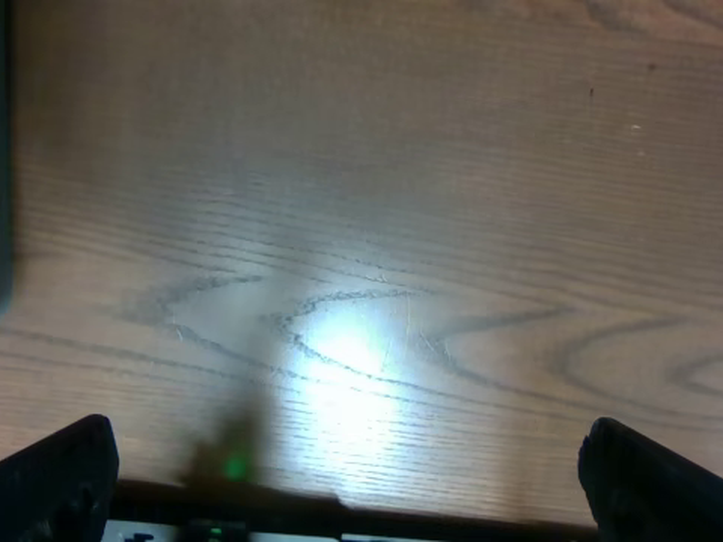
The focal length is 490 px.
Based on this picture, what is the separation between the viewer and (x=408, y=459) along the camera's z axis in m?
0.40

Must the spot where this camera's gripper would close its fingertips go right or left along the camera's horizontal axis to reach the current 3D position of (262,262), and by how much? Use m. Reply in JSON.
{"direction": "left", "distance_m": 0.064}

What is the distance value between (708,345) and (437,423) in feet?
0.69

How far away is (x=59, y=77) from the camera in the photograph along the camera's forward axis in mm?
291

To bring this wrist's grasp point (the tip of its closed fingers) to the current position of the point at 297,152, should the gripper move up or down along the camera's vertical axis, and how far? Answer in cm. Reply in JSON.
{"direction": "up", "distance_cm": 11.0}

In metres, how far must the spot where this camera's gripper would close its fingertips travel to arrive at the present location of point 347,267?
0.25

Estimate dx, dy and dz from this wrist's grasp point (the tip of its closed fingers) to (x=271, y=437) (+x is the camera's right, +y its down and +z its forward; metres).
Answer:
(-0.067, 0.097, 0.289)

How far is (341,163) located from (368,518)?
29.8 centimetres

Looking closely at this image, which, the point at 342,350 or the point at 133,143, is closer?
the point at 133,143

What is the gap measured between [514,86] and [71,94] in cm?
27.4

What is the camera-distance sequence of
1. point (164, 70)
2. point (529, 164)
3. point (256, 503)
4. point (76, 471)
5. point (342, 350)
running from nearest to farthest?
point (76, 471), point (164, 70), point (529, 164), point (342, 350), point (256, 503)

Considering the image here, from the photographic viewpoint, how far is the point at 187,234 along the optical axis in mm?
327

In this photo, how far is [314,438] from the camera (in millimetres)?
386

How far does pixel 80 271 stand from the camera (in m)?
0.33

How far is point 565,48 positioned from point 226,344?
29.7 centimetres

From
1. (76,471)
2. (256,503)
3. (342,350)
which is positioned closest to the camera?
(76,471)

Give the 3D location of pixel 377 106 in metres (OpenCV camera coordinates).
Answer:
(0.010, -0.103, 0.306)

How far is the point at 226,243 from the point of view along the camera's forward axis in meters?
0.33

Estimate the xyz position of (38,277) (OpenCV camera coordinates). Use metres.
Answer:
(-0.226, 0.005, 0.333)

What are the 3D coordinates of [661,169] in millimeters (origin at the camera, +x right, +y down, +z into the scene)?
(197, -67, 326)

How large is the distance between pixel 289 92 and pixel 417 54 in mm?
81

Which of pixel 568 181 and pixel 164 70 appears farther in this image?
pixel 568 181

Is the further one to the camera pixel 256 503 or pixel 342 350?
pixel 256 503

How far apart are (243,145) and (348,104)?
0.07 m

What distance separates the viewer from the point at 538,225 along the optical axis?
336mm

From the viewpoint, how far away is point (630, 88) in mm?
308

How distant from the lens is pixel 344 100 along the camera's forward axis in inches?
11.95
